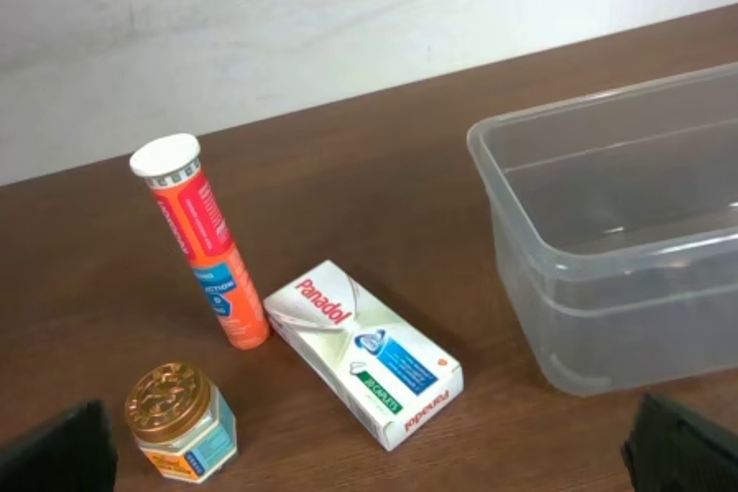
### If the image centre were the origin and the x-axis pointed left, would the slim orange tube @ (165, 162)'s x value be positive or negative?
positive

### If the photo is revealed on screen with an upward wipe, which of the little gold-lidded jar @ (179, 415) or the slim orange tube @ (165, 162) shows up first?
the little gold-lidded jar

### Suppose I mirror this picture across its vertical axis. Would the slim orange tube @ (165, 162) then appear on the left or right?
right

